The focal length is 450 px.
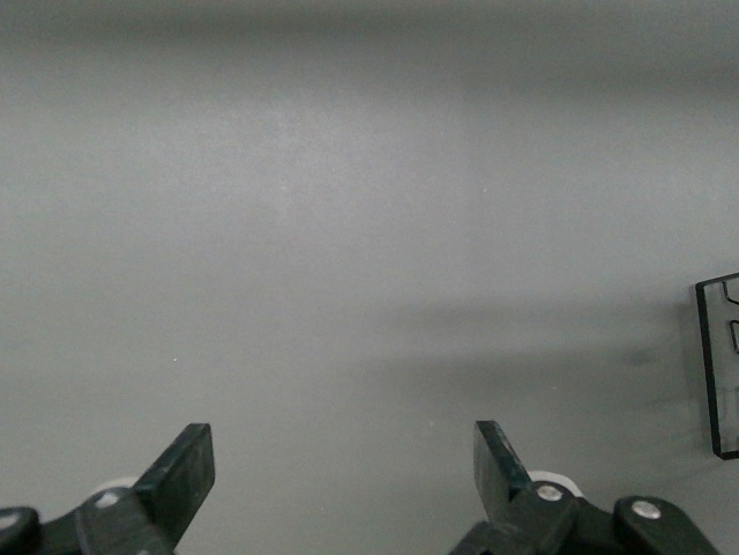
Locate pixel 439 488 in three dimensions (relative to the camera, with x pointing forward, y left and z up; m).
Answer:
(0.567, -0.084, -0.262)

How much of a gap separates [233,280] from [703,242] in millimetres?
555

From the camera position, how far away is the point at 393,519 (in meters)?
0.57

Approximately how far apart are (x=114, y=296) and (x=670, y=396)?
69.0 cm

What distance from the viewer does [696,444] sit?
0.55 meters

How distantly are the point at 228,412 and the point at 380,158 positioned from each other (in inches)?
14.21

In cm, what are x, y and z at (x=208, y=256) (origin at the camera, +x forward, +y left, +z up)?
(53.1, 19.6, 3.1)

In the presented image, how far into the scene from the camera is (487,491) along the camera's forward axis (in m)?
0.13

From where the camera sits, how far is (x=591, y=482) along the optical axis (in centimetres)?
56.2

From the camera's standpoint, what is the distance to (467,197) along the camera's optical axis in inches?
20.29

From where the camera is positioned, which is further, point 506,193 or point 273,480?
point 273,480

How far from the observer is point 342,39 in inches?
19.44

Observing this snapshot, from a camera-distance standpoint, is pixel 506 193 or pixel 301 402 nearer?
pixel 506 193

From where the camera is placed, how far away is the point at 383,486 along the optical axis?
0.57m

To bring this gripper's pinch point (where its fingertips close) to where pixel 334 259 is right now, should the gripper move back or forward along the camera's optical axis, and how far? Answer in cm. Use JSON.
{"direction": "forward", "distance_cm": 36.4}

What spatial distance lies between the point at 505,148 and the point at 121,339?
0.51 m

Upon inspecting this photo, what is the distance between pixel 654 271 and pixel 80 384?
2.344 feet

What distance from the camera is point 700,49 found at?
488 mm

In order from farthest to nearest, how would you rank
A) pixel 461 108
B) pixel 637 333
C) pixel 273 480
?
1. pixel 273 480
2. pixel 637 333
3. pixel 461 108

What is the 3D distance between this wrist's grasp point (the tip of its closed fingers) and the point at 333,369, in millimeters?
388

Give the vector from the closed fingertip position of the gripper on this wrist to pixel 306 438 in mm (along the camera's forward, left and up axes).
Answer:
(397, 73, -134)

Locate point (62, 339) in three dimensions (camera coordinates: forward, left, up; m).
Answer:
(0.549, 0.384, -0.070)

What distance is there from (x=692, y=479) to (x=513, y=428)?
23.8cm

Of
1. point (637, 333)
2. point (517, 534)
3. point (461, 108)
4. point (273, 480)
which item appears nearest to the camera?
point (517, 534)

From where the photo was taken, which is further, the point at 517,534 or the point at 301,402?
the point at 301,402

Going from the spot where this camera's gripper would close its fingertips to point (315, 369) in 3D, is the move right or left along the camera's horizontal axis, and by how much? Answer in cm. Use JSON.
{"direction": "left", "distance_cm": 6.0}

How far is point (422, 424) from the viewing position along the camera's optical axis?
0.56 meters
